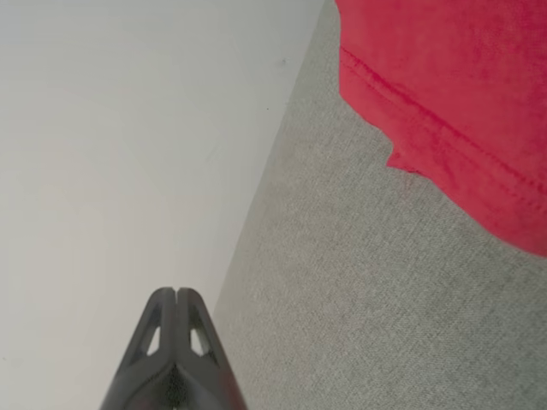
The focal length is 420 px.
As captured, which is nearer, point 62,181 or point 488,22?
point 488,22

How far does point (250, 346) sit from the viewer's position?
1.156 ft

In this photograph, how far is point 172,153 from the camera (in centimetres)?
60.7

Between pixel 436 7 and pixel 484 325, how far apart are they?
11.7 centimetres

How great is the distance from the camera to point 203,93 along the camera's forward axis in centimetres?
58.7

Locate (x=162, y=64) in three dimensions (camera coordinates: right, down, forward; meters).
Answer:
(-0.145, -0.187, 0.550)

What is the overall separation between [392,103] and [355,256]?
0.089m

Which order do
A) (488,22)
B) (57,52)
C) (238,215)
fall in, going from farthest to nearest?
(238,215), (57,52), (488,22)

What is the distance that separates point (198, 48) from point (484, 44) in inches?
18.11

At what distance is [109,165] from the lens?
0.574 metres

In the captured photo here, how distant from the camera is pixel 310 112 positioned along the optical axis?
0.337m

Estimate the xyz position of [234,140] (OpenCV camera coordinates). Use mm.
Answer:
(-58, -94, 631)

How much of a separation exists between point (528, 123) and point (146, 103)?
0.498m

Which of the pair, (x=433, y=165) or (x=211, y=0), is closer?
(x=433, y=165)

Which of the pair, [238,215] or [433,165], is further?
[238,215]

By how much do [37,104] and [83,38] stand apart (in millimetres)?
106

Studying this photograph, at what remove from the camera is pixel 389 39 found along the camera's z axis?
19.2 centimetres

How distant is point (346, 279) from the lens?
24.9 cm

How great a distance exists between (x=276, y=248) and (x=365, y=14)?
187 millimetres

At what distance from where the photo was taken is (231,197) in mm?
669

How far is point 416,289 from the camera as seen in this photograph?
20.4 cm

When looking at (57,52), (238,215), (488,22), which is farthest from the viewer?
(238,215)

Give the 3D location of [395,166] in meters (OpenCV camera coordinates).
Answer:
(0.054, -0.017, 0.212)
